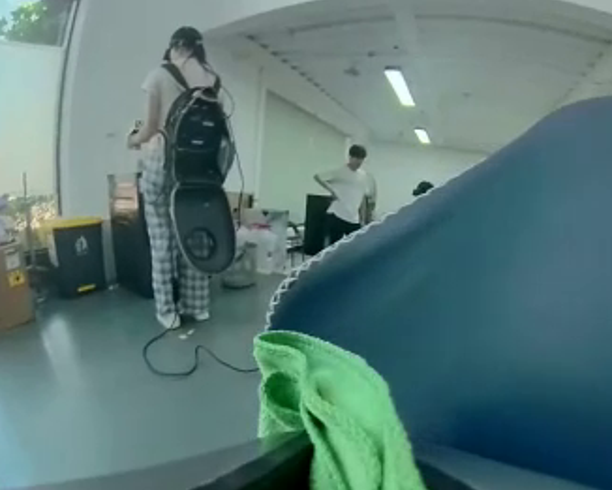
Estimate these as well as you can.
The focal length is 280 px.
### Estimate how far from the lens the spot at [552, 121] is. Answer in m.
0.116

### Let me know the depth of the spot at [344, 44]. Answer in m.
3.010

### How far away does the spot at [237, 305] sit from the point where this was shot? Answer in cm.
182.4

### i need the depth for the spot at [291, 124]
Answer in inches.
178.8

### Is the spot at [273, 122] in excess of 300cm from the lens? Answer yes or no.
yes

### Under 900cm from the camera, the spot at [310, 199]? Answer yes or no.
yes

